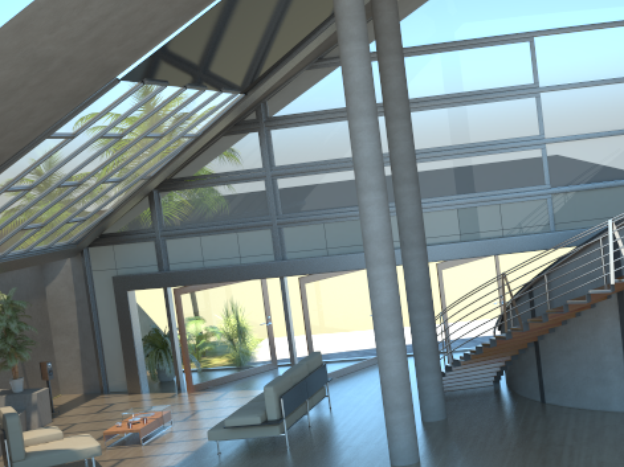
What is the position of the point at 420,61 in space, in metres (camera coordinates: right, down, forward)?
(1.90, -3.02, 20.57)

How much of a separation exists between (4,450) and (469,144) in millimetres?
9110

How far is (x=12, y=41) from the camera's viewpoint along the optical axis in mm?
12190

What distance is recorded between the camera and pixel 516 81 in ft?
66.4

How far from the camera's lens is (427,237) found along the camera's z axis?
819 inches

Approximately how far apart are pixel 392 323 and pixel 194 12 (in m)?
4.54

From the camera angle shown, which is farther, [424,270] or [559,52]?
[559,52]

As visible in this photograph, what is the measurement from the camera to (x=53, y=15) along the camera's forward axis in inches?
480

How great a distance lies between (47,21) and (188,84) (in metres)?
5.18

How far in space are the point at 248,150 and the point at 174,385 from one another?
16.3ft

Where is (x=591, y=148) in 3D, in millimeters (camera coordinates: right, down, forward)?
(4856, -1484, 20103)

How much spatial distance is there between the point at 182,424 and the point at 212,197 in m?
4.63

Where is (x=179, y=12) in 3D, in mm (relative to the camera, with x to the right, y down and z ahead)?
(-1564, -2643, 14395)

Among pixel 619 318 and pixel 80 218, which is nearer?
pixel 619 318

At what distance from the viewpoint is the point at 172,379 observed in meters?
23.9

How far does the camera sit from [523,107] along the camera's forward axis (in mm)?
20239

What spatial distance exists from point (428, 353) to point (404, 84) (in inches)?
153

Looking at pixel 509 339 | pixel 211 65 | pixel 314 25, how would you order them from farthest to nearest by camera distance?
pixel 314 25 → pixel 211 65 → pixel 509 339

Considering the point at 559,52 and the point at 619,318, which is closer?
the point at 619,318

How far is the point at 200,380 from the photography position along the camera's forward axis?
2230 centimetres

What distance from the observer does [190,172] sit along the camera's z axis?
22.2 m

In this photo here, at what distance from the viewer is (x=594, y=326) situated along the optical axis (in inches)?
629

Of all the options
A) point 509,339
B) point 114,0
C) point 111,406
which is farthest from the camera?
point 111,406
